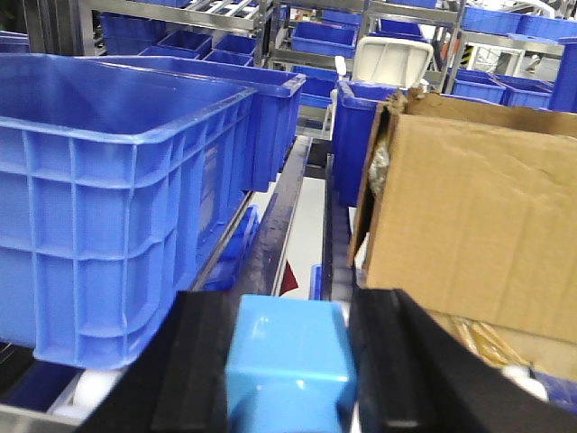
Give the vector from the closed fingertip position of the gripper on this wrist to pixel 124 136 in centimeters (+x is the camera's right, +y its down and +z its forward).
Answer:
(-9.2, -6.7, 13.2)

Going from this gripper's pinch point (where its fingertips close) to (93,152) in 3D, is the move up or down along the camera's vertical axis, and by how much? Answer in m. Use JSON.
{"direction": "up", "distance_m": 0.058}

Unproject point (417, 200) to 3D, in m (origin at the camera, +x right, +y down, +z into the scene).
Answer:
(0.101, -0.001, 0.351)

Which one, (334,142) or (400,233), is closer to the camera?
(400,233)

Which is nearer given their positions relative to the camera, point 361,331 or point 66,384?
point 361,331

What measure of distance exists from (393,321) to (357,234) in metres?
0.301

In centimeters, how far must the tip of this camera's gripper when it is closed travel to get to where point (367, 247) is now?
27.6

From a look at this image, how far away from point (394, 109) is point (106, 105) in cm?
47.3

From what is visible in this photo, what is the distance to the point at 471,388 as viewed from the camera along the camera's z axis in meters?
0.077

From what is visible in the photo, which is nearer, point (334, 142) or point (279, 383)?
point (279, 383)

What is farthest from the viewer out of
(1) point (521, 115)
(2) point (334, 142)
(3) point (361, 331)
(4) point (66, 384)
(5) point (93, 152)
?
(2) point (334, 142)

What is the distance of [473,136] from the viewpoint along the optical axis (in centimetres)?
33.2

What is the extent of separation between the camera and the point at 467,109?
0.560 m

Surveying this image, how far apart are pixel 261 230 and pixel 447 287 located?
0.223m

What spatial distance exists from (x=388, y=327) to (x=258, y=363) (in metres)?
0.030

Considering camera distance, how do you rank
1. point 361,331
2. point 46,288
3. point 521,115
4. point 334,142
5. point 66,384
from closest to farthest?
point 361,331 → point 46,288 → point 66,384 → point 521,115 → point 334,142

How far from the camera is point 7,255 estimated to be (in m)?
0.282

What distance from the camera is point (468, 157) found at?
0.336 metres

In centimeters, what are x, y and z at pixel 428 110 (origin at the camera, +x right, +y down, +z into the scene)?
(17.2, -11.3, 55.2)

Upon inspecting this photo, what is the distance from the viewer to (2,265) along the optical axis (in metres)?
0.286

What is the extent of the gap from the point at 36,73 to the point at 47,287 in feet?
1.517

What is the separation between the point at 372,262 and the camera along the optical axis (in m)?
0.373

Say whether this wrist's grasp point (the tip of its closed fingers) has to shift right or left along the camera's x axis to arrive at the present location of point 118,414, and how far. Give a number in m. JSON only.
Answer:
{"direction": "left", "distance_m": 0.027}

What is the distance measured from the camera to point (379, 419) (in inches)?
3.07

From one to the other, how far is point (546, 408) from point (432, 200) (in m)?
0.287

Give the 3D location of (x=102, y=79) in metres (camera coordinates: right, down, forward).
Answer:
(-0.270, -0.178, 0.652)

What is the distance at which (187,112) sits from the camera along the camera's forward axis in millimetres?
654
